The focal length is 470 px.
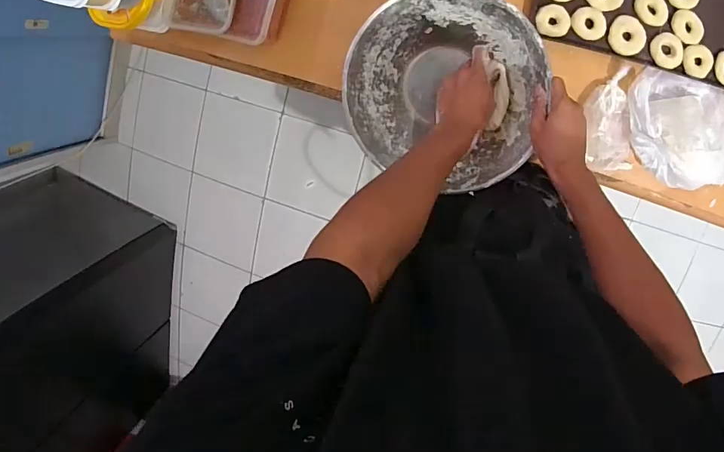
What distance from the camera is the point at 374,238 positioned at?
1.355 ft

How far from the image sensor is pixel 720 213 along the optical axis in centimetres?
59.9

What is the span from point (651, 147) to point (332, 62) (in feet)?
1.618

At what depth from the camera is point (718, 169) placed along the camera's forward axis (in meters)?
0.556

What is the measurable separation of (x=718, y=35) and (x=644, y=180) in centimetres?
26.7

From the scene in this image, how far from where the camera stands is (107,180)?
5.373ft

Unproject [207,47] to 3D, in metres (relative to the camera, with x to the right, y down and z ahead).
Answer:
(-0.256, -0.279, 0.682)

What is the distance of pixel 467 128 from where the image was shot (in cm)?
54.0

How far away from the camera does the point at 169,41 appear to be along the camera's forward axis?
679mm

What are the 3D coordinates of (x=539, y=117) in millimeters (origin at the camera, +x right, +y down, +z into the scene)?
(217, -132, 529)

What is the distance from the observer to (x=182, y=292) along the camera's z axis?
175.7 cm

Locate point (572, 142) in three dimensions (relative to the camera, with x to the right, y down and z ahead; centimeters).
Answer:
(24.7, -9.5, 50.1)

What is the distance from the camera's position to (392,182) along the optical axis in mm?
453

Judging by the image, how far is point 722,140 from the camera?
540 millimetres
